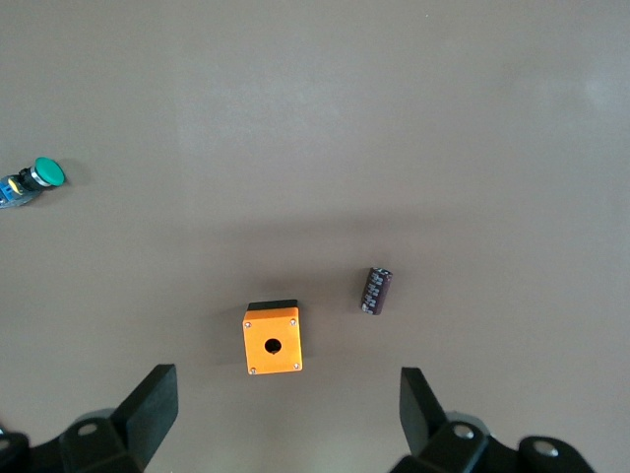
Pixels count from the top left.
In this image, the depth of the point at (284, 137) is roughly 50.0 centimeters.
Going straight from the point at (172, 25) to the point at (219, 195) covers 21.5 centimeters.
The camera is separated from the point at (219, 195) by 51.1 centimeters.
